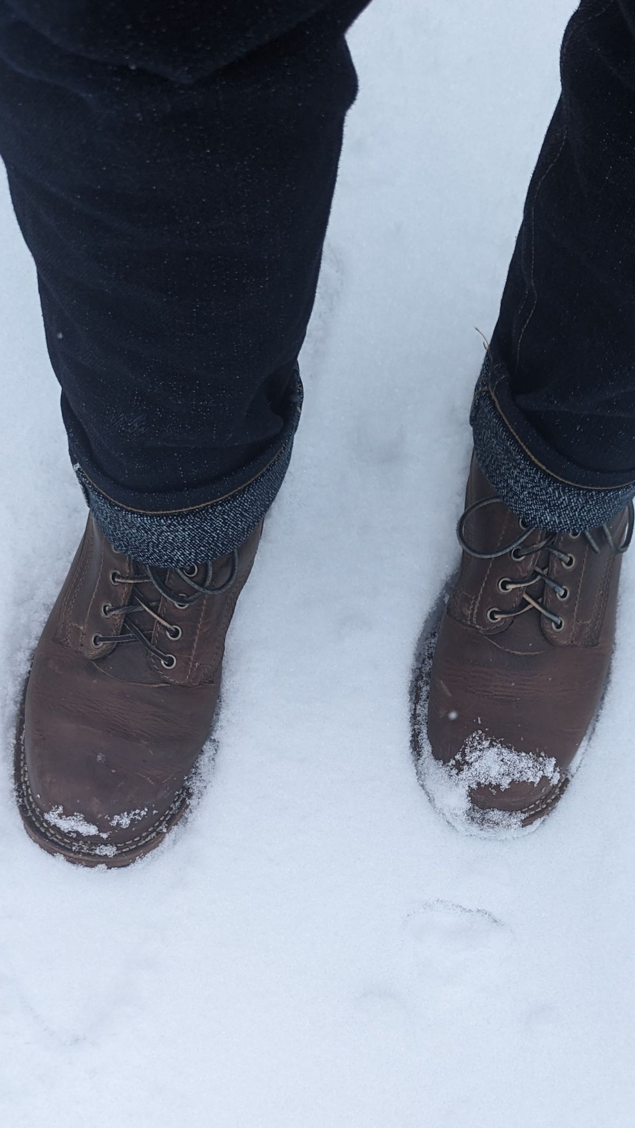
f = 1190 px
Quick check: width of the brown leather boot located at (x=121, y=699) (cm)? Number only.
11.6
